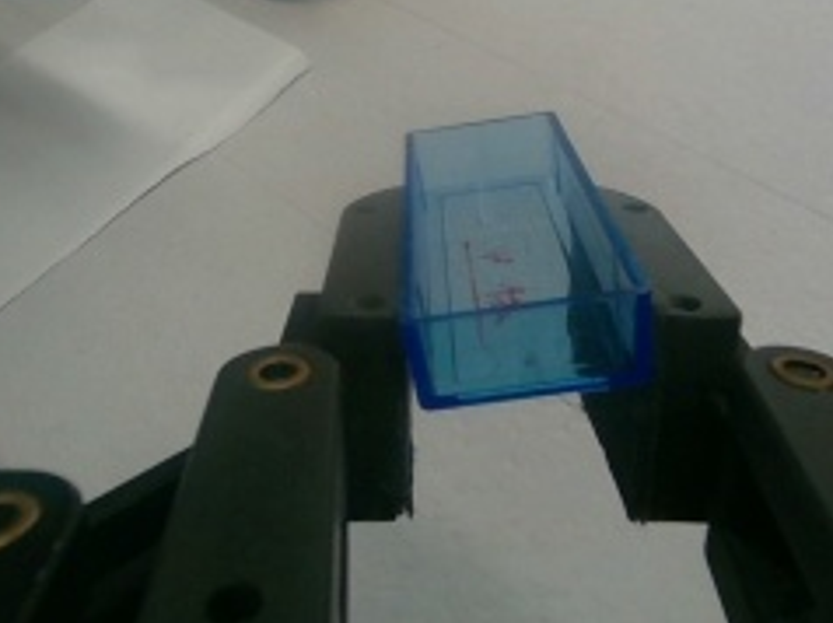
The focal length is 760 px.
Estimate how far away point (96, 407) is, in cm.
20.6
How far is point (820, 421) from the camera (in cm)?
6.3
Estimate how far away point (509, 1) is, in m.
0.288
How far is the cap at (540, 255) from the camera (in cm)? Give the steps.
Real size ≈ 2.5 cm
Edge pixels: (404, 271), (627, 245)
Size in pixels = √((627 − 404)² + (271 − 245)²) = 225 px
Depth = focal length × real size ÷ size in pixels = 760 × 2.5 ÷ 225 = 8.4 cm
